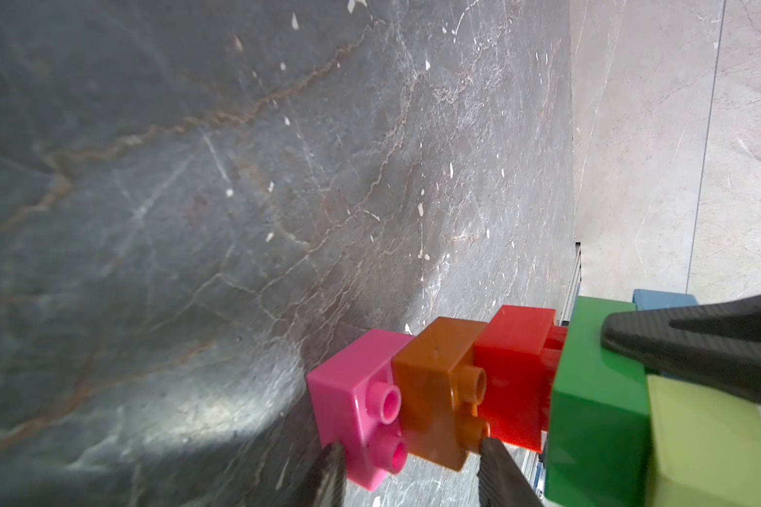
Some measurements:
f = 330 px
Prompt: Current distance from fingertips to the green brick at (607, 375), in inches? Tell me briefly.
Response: 2 inches, roughly.

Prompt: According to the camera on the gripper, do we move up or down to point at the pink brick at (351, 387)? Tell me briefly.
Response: Up, in the image.

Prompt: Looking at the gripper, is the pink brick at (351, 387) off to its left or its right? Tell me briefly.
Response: From what I can see, left.

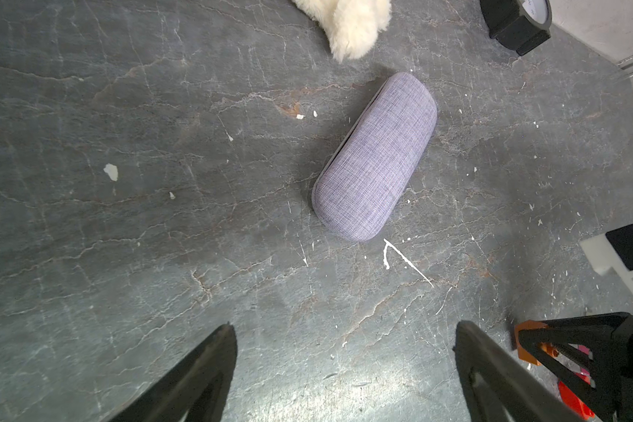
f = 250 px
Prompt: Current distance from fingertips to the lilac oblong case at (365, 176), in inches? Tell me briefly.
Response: 4 inches, roughly.

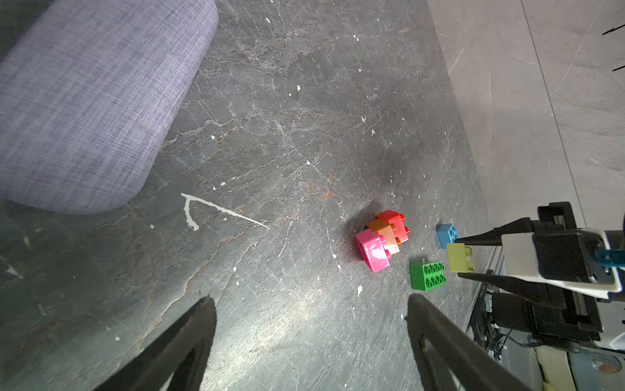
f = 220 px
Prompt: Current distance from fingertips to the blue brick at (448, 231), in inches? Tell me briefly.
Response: 15 inches, roughly.

